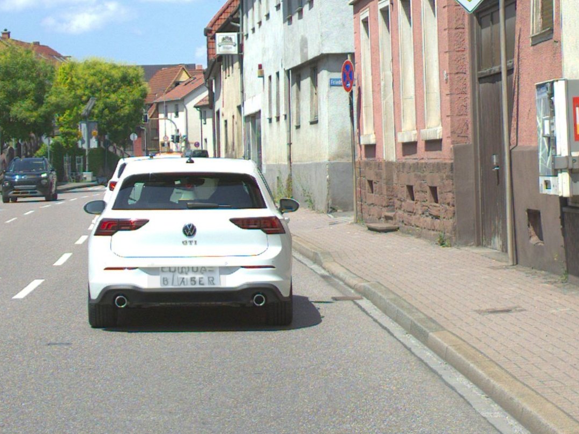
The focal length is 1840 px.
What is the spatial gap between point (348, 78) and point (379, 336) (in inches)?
928

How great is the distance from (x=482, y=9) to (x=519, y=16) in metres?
0.42

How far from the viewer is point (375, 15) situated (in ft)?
108

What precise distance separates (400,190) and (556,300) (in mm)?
14762

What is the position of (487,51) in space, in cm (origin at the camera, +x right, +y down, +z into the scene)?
(260, -216, 2402)

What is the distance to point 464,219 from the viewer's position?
80.6 ft

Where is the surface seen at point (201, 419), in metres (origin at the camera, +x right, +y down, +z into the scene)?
(-0.49, 1.14, 10.42)

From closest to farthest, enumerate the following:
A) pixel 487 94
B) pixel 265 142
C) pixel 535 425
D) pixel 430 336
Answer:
pixel 535 425
pixel 430 336
pixel 487 94
pixel 265 142

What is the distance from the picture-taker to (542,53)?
1950 centimetres

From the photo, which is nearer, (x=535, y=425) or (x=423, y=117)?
(x=535, y=425)

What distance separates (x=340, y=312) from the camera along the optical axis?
56.8 ft

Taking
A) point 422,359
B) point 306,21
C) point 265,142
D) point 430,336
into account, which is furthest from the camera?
point 265,142

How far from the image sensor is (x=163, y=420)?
10.4 m

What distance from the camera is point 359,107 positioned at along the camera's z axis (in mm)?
38391

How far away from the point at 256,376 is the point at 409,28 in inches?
664

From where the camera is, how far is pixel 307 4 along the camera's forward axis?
144 ft

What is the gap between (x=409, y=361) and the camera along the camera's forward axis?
13.3m

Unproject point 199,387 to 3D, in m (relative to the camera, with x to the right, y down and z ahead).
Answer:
(-0.58, 1.09, 11.84)

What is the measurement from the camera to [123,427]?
33.5 ft

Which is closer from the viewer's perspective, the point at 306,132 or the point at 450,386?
the point at 450,386

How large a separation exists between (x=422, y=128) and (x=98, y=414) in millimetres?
18010

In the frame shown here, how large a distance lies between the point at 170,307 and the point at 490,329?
8.69 feet
